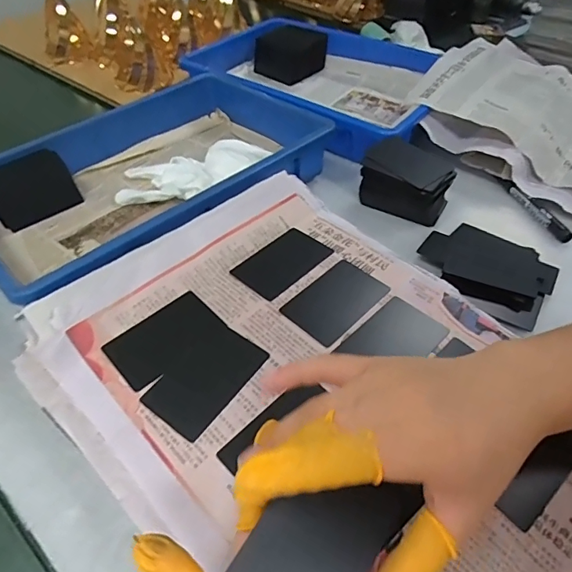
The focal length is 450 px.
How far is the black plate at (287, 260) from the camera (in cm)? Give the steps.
Opposite edges: (248, 287), (312, 237)
Physical size ≈ 7.4 cm
Apparent size = √((312 − 248)² + (287 − 237)²) = 81 px
Distance from the camera = focal length × physical size / apparent size = 450 × 7.4 / 81 = 41.1 cm
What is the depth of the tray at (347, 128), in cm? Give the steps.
Opposite edges: (185, 56), (426, 115)
Physical size ≈ 36.5 cm
Apparent size = √((426 − 185)² + (115 − 56)²) = 248 px
Distance from the camera = focal length × physical size / apparent size = 450 × 36.5 / 248 = 66.2 cm
